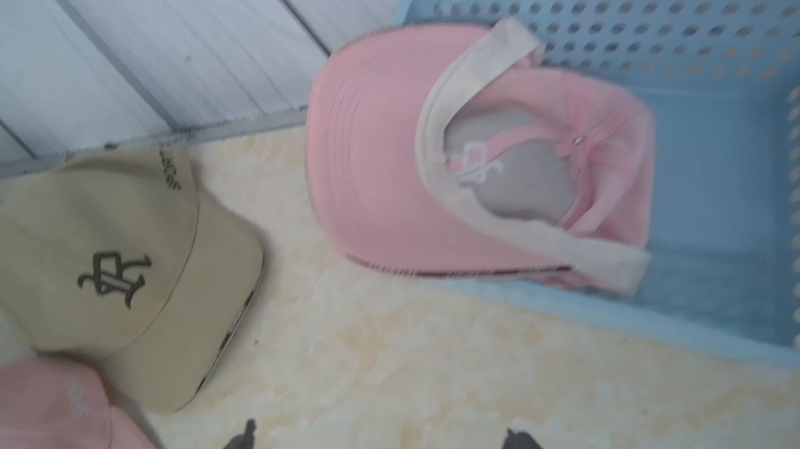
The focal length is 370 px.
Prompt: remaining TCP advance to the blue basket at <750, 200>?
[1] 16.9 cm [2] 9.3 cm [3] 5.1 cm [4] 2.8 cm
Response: [1]

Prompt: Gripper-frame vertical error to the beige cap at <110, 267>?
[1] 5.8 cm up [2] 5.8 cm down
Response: [2]

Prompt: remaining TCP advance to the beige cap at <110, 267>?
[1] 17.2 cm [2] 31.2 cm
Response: [1]

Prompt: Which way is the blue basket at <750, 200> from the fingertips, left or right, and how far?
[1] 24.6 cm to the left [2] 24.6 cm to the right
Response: [2]

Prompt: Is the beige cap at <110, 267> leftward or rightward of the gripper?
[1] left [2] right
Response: [1]

